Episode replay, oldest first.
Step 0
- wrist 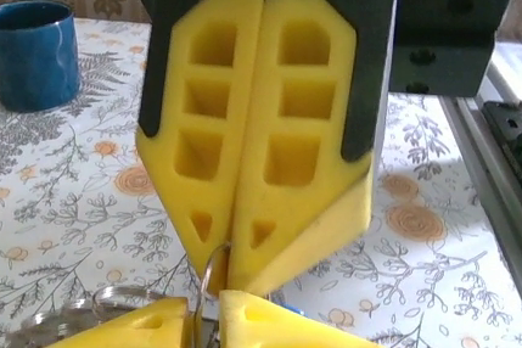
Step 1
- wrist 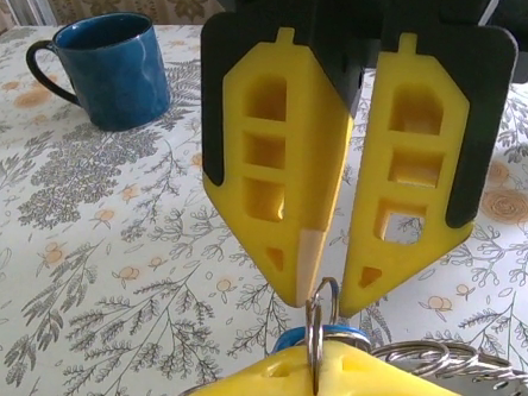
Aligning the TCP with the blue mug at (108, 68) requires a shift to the left.
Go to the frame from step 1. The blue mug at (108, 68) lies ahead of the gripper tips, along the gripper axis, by 338mm.
